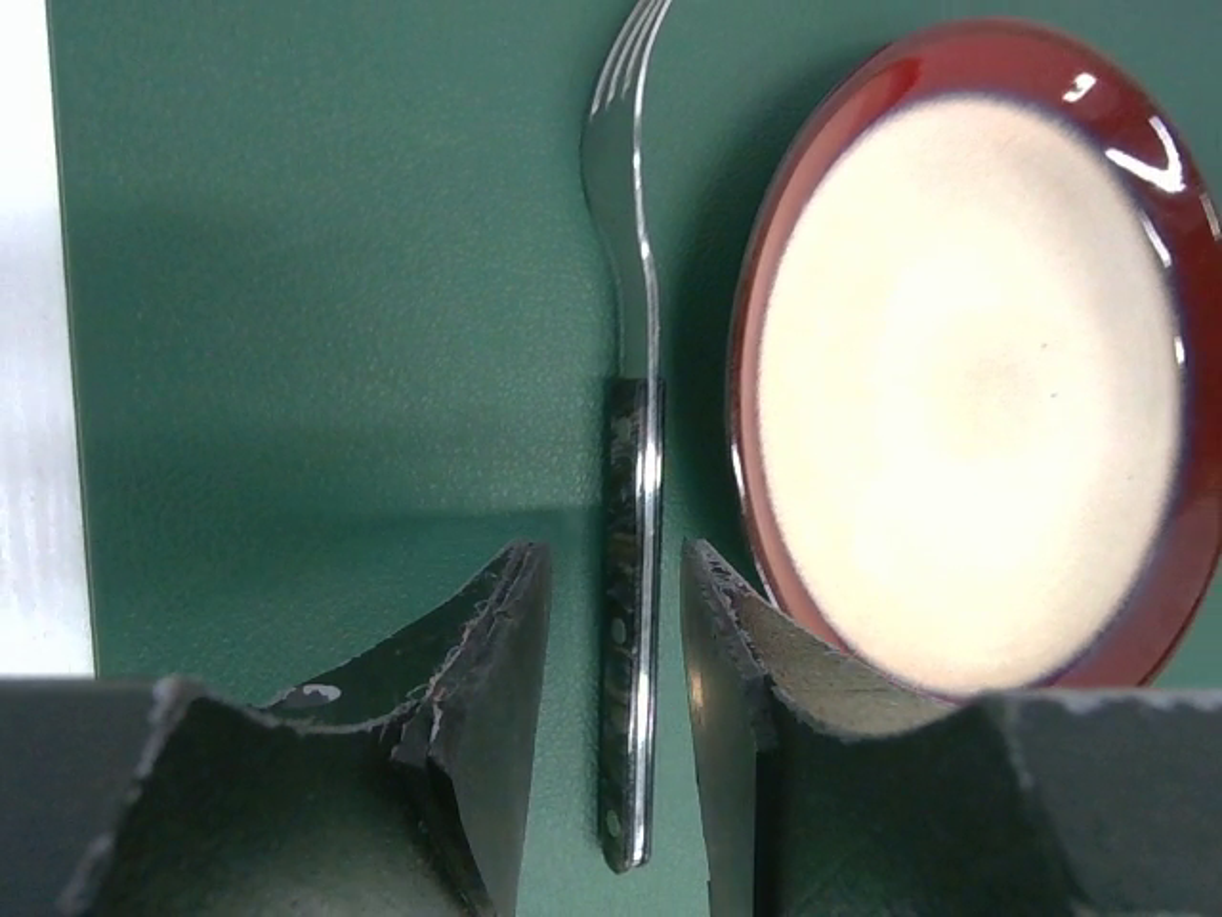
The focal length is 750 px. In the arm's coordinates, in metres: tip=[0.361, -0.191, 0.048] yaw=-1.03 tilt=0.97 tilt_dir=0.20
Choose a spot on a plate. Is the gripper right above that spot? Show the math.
Plate: at (978, 339)
Going straight down, the gripper lands at: (560, 544)
Offset right in the picture: about 0.122 m
Offset up in the picture: about 0.055 m
Picture right, in the arm's axes = (cos(yaw), sin(yaw)) = (cos(-1.03), sin(-1.03)) = (0.515, -0.857)
Picture up, in the arm's axes = (-sin(yaw), cos(yaw)) = (0.857, 0.515)
Move = offset right * picture right + offset up * picture up = 0.122 * (0.515, -0.857) + 0.055 * (0.857, 0.515) = (0.110, -0.076) m
New position = tip + move = (0.361, -0.191) + (0.110, -0.076) = (0.471, -0.267) m
Length of the move = sqrt(0.110^2 + (-0.076)^2) = 0.134 m
Lined up (within 0.02 m)? 0.134 >= 0.02, so no
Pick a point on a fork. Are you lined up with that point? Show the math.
Fork: at (613, 180)
Going straight down, the gripper lands at: (560, 544)
Offset right in the picture: about 0.012 m
Offset up in the picture: about 0.086 m
Picture right, in the arm's axes = (cos(yaw), sin(yaw)) = (cos(-1.03), sin(-1.03)) = (0.515, -0.857)
Picture up, in the arm's axes = (-sin(yaw), cos(yaw)) = (0.857, 0.515)
Move = offset right * picture right + offset up * picture up = 0.012 * (0.515, -0.857) + 0.086 * (0.857, 0.515) = (0.080, 0.034) m
New position = tip + move = (0.361, -0.191) + (0.080, 0.034) = (0.441, -0.157) m
Length of the move = sqrt(0.080^2 + 0.034^2) = 0.087 m
Lined up (within 0.02 m)? 0.087 >= 0.02, so no
